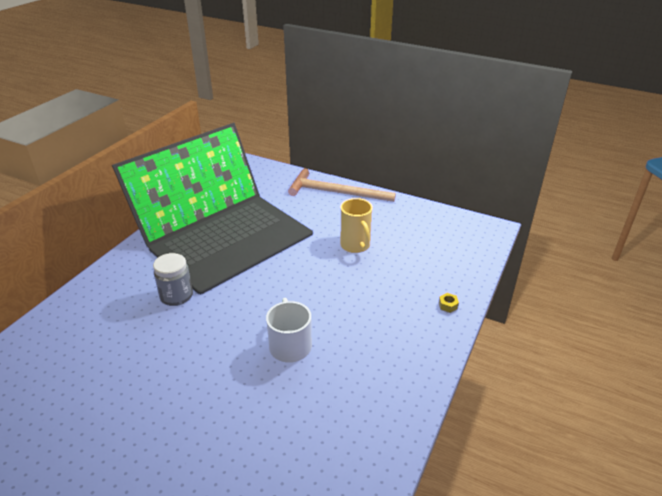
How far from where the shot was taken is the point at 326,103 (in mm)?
1869

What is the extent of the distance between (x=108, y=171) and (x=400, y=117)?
0.871 m

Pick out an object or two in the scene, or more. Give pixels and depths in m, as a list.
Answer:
- mug [289, 321]: 1.125 m
- jar [172, 279]: 1.155 m
- nut [451, 304]: 1.176 m
- hammer [337, 188]: 1.545 m

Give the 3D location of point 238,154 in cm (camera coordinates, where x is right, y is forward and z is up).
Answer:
(-23.9, 147.8, 24.3)

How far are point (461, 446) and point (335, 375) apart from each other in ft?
2.558

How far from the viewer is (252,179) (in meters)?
1.509

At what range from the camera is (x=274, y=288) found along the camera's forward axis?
124.8 centimetres

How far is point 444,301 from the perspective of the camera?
1.184 meters

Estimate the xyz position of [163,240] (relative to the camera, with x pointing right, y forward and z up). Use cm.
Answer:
(-40.0, 136.8, 1.8)

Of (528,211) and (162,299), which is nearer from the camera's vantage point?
(162,299)

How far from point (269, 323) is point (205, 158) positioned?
536 mm

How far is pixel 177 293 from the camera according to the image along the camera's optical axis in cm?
117.8

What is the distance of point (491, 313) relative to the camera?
2.042 metres

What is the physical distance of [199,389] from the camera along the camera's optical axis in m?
1.030

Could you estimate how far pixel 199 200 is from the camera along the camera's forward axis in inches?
55.88

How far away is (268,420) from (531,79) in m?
1.144

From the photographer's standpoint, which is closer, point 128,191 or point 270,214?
point 128,191
